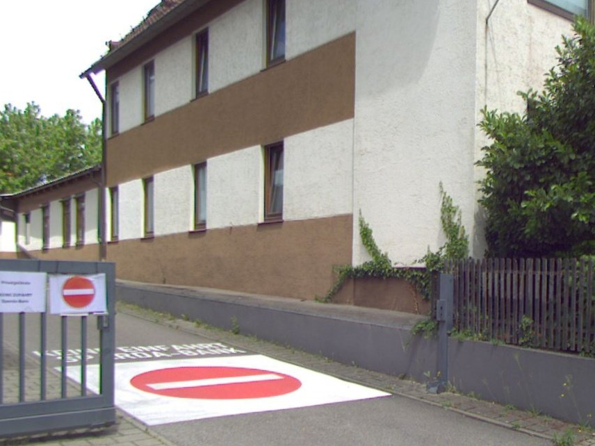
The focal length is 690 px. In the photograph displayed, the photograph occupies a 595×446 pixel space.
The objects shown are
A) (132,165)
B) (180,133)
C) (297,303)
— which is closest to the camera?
(297,303)

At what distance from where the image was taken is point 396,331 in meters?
8.77

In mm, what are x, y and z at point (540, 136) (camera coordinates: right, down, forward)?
(2698, -930, 7517)

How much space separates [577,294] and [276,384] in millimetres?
3564

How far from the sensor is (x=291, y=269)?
12.5 metres

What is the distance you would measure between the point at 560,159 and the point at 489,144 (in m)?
0.83

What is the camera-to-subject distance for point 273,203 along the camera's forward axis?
47.4 feet

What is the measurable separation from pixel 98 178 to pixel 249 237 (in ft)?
29.6

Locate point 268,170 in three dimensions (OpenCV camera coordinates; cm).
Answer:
(-53, -96, 1364)

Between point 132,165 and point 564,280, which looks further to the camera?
point 132,165

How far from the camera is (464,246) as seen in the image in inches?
345

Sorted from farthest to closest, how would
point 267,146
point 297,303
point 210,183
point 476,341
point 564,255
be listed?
point 210,183
point 267,146
point 297,303
point 476,341
point 564,255

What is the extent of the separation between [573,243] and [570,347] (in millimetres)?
1388

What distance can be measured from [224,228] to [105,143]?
25.1 feet

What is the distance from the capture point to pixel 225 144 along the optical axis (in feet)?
48.5

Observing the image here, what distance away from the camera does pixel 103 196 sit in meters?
20.7

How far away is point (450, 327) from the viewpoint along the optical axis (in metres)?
7.92

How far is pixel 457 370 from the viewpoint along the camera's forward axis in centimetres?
789

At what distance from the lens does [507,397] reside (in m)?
7.18

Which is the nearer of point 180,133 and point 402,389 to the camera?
point 402,389

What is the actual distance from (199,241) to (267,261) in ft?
9.61

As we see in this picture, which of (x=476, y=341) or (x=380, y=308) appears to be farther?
(x=380, y=308)

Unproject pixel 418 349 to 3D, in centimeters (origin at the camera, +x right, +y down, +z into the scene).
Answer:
(151, 152, 846)
